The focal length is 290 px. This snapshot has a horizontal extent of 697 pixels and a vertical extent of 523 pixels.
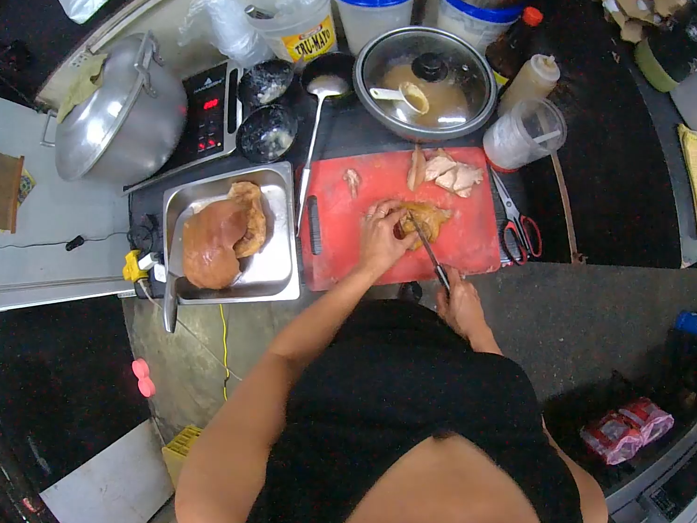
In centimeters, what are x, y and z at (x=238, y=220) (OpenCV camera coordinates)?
(-21.4, -8.0, 52.8)

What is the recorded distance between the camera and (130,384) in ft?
4.922

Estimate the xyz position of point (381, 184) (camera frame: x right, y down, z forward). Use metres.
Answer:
(0.064, -0.152, 0.553)

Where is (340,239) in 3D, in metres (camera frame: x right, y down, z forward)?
(-0.015, -0.043, 0.564)

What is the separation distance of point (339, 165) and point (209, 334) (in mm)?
1283

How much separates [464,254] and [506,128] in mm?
254

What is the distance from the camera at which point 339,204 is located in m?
0.564

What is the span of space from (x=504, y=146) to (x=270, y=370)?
51.1cm

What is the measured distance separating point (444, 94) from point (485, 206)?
288 millimetres

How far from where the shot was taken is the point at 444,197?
0.530 meters

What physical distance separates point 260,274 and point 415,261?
32.1 cm

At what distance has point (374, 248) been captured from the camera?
45.8cm

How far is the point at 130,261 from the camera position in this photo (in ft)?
1.919

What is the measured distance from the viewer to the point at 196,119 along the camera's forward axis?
21.42 inches

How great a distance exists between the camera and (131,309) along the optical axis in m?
1.508

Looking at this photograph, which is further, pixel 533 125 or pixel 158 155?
pixel 158 155

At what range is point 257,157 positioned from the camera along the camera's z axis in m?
0.572

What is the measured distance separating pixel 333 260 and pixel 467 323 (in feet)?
0.913

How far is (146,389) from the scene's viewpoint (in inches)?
58.52
